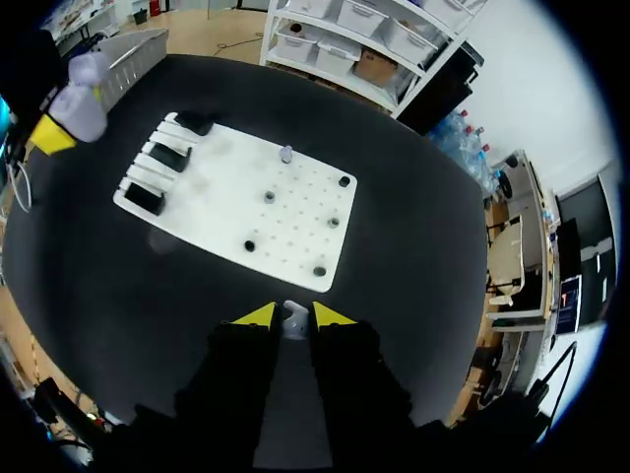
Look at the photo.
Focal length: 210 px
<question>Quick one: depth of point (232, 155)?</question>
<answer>About 24.0 centimeters</answer>
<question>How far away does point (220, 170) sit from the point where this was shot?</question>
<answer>About 23.1 centimeters</answer>
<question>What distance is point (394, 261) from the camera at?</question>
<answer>About 26.5 centimeters</answer>
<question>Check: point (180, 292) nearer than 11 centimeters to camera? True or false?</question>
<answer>False</answer>
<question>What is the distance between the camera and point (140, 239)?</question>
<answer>About 19.3 centimeters</answer>
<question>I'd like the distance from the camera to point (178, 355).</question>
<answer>About 17.5 centimeters</answer>
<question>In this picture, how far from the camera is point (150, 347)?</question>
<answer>About 16.6 centimeters</answer>
